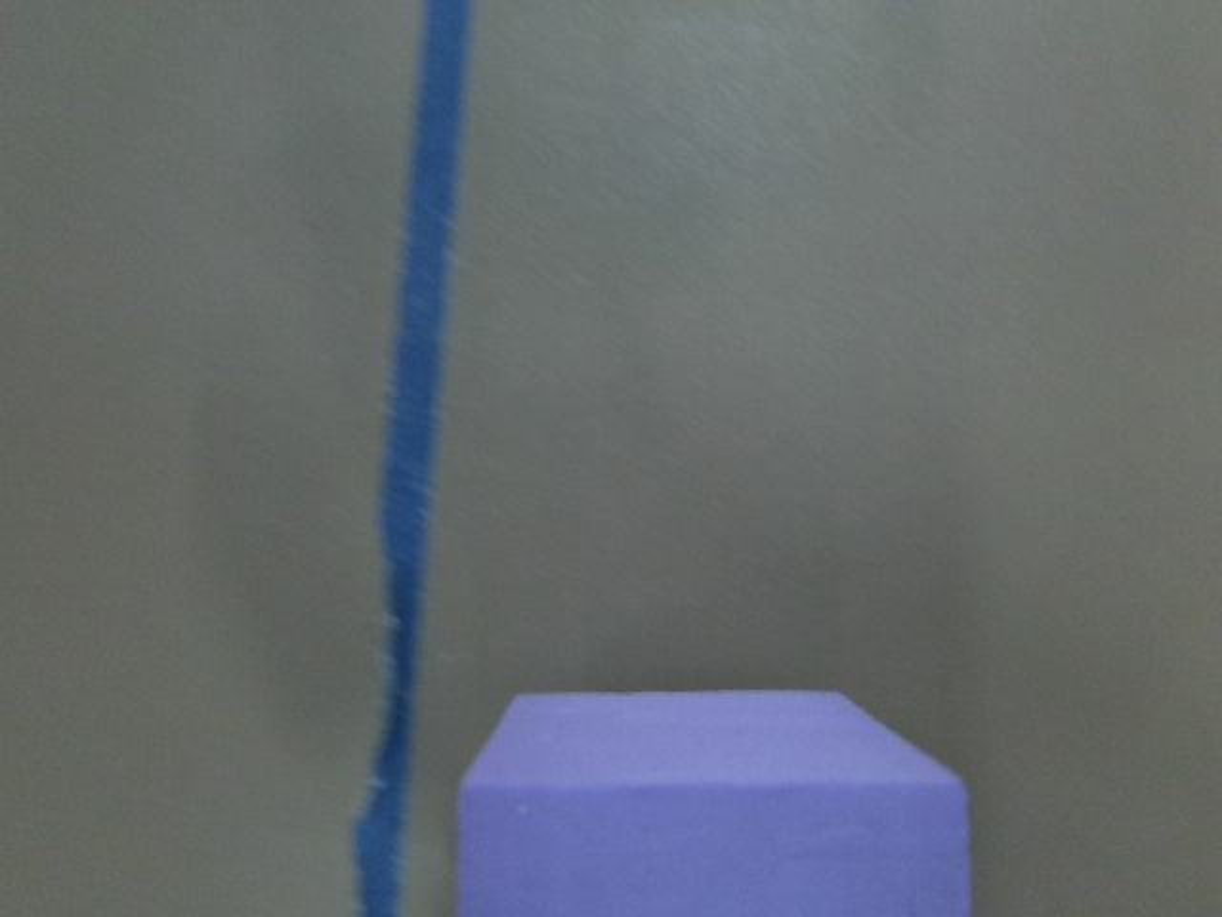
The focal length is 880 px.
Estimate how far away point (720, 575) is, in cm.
17.9
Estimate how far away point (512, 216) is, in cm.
18.4
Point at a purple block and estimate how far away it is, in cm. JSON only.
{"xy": [736, 803], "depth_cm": 9.9}
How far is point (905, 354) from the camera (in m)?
0.185
